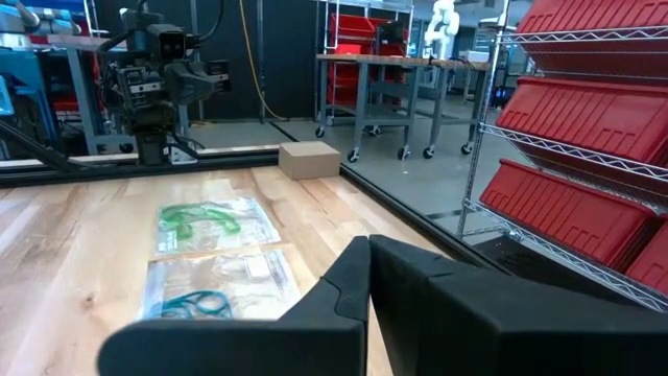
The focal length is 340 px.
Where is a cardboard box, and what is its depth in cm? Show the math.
Pixel: (309, 160)
Edges: (278, 161), (339, 159)
Apparent size = √((339 − 278)² + (161 − 159)²) = 61 px
Actual size ≈ 13.2 cm
Distance = focal length × actual size ÷ apparent size = 340 × 13.2 ÷ 61 = 73.6 cm
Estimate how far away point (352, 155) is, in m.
3.41
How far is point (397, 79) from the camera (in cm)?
395.1
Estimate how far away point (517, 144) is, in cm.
133.7
